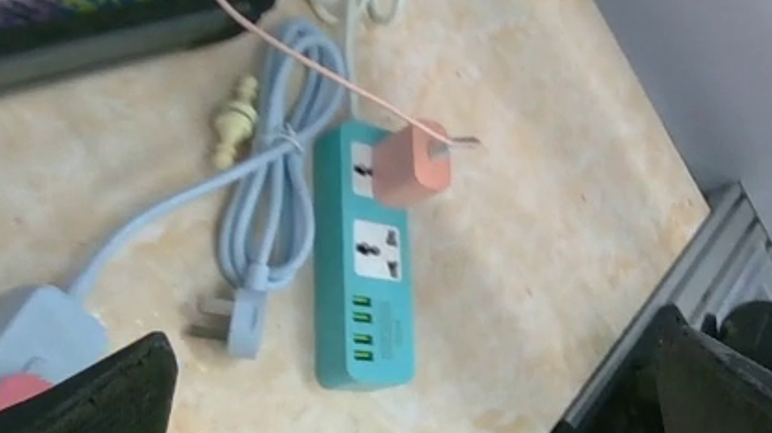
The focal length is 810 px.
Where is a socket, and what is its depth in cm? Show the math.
Position in the image: (365, 355)
Opposite edges: (358, 123), (366, 388)
Apparent span = √((366 − 358)² + (388 − 123)²) = 265 px
Real span ≈ 16.1 cm
Depth = focal length × real span / apparent span = 810 × 16.1 / 265 = 49.2 cm
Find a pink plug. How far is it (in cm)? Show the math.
Position in the image: (410, 155)
Opposite edges: (412, 127), (412, 205)
Apparent span = 205 − 127 = 78 px
Real span ≈ 4.6 cm
Depth = focal length × real span / apparent span = 810 × 4.6 / 78 = 47.8 cm
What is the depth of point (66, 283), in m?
0.388
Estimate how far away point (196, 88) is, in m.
0.462
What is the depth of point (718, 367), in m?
0.122
